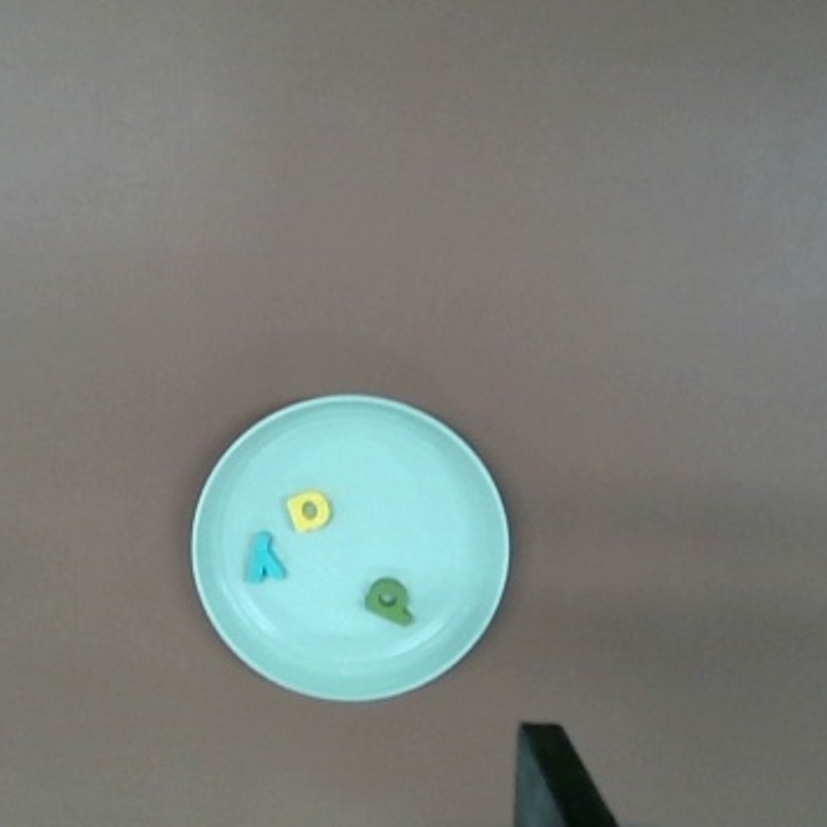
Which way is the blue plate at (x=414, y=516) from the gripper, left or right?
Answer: Easy: right.
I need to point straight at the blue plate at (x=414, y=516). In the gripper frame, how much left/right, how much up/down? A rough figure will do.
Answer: It's 8cm right and 5cm down in the gripper's frame.
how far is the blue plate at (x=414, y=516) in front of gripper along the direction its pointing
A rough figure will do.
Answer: 41cm ahead.
